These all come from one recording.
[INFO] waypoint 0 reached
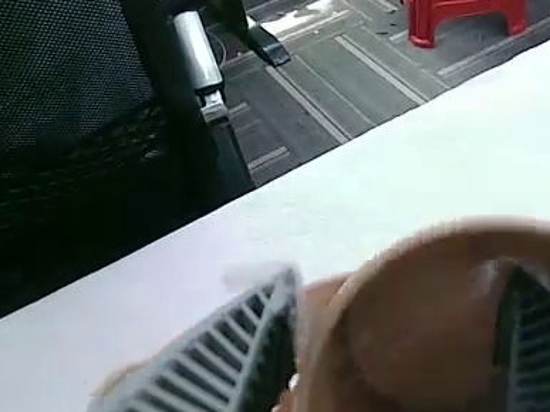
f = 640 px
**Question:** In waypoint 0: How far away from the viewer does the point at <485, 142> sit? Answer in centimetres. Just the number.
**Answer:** 41.6

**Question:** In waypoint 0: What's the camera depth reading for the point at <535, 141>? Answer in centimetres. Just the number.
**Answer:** 40.9

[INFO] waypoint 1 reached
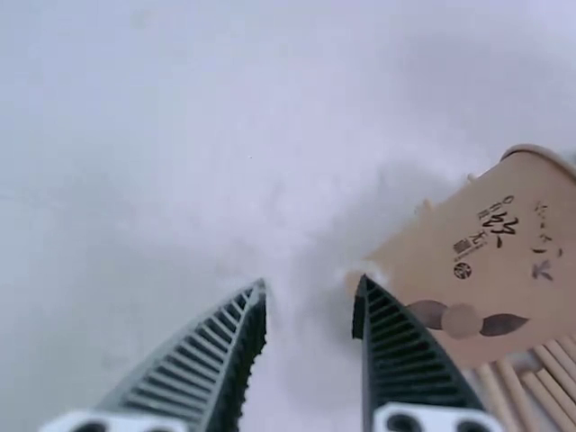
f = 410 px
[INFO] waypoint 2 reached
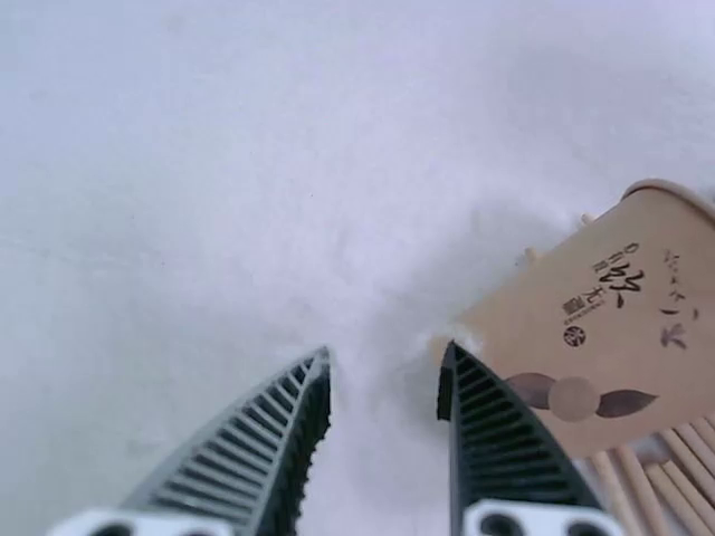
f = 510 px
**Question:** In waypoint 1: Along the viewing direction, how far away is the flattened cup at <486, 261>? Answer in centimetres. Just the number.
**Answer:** 11.8

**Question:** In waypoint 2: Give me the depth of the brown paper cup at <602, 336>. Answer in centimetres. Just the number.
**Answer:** 11.9

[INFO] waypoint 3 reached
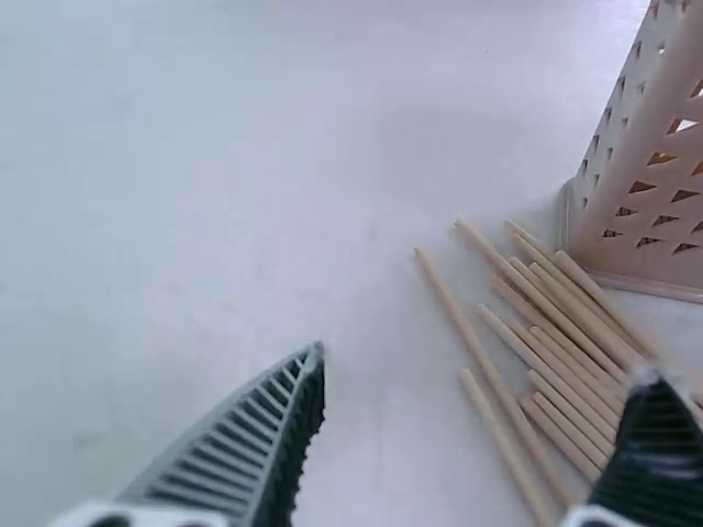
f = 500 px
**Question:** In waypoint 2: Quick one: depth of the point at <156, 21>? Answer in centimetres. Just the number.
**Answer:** 23.7

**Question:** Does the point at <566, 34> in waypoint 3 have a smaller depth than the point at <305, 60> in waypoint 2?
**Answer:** No

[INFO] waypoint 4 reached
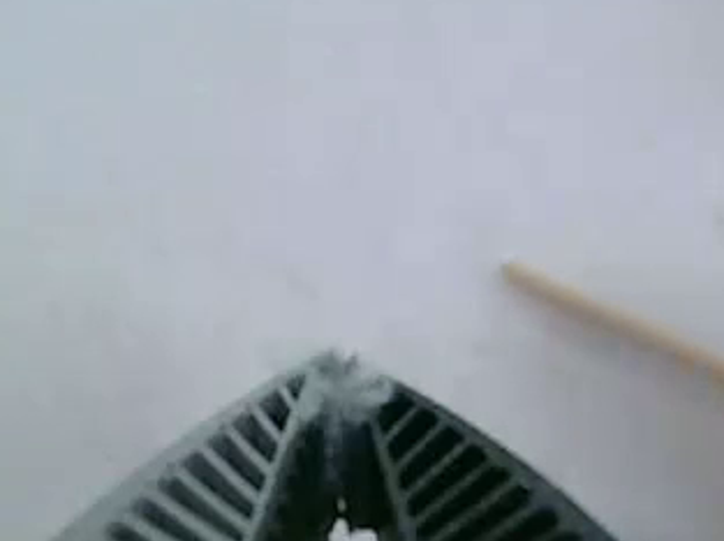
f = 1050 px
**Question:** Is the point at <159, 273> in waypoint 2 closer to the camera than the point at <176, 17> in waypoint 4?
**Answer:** Yes

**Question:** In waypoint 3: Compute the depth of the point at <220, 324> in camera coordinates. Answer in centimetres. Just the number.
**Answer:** 22.4

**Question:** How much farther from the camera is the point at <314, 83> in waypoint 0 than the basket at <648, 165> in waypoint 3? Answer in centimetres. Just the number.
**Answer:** 138.2

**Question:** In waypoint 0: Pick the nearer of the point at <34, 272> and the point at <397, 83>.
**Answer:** point at <34, 272>

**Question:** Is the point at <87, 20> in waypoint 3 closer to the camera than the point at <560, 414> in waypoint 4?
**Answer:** No

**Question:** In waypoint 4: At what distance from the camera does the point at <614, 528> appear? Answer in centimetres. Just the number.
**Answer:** 20.8

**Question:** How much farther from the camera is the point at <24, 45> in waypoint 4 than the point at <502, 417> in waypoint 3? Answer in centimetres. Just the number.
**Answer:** 8.5

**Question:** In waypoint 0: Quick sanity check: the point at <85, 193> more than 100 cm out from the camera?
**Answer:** No

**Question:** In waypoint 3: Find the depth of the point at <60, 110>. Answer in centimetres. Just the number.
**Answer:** 29.5

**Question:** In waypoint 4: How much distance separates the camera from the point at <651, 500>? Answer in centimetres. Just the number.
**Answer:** 21.0

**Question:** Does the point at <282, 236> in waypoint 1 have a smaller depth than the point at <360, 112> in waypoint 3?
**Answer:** Yes

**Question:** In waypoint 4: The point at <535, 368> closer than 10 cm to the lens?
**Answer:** No

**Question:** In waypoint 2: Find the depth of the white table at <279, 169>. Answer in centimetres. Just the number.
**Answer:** 20.9

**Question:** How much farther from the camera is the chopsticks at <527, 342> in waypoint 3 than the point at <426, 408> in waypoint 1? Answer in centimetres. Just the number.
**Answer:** 13.4

